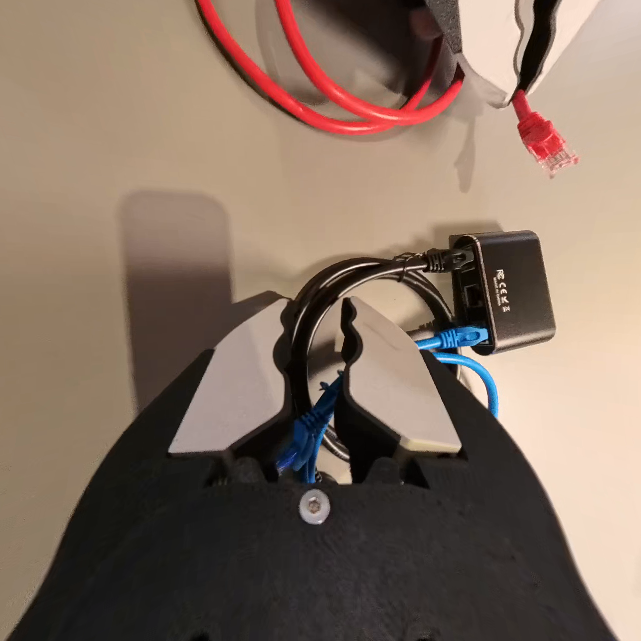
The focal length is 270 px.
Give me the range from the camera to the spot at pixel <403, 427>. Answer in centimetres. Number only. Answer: 6.8
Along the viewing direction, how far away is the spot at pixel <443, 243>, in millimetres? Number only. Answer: 179
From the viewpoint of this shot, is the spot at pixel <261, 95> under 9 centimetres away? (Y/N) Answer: N
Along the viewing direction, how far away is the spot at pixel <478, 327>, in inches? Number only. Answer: 6.7
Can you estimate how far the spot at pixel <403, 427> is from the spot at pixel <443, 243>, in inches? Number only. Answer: 5.9
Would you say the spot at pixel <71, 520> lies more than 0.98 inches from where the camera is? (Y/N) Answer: Y
